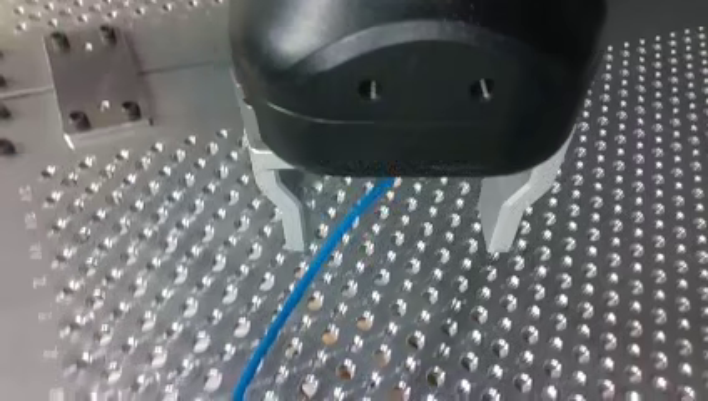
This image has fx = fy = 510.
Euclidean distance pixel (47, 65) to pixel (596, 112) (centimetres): 39.3
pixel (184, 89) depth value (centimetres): 34.3
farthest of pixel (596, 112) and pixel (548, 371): pixel (596, 112)
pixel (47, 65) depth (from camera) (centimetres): 33.7
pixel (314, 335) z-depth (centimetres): 25.7
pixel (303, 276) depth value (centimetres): 26.9
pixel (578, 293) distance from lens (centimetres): 29.4
